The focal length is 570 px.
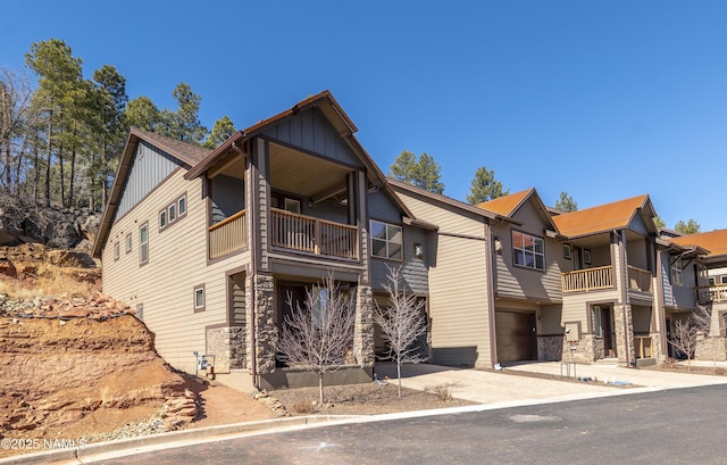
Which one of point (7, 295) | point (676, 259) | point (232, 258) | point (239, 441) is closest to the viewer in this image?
point (239, 441)

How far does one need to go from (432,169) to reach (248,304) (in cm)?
4114

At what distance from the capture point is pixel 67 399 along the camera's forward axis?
10625mm

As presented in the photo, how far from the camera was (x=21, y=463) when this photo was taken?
8.45m

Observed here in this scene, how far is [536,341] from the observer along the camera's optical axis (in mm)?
26625

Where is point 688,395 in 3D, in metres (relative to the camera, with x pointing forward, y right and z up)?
(15.58, 8.83, -4.41)

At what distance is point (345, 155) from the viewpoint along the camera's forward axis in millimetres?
17500

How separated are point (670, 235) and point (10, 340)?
145ft

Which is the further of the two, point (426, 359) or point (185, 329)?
point (426, 359)

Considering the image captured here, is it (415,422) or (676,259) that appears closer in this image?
(415,422)

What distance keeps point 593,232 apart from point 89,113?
94.9 ft

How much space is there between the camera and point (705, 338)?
31.4 meters

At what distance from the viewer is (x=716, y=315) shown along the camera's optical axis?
32.0 meters

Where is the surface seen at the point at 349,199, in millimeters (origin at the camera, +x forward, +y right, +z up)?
(17750, -439, 1018)

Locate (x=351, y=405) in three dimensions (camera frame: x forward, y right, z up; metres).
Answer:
(13.71, -0.28, -4.12)

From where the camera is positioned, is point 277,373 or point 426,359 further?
point 426,359

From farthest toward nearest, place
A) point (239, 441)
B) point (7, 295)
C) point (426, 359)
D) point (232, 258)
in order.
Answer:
point (426, 359) > point (232, 258) > point (7, 295) > point (239, 441)

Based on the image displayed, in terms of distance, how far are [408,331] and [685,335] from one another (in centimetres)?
2014

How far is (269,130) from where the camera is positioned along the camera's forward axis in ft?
50.5

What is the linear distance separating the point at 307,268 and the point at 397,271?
6.80 metres

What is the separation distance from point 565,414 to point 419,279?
11.5 metres

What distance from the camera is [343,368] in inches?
628

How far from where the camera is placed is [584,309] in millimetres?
25484
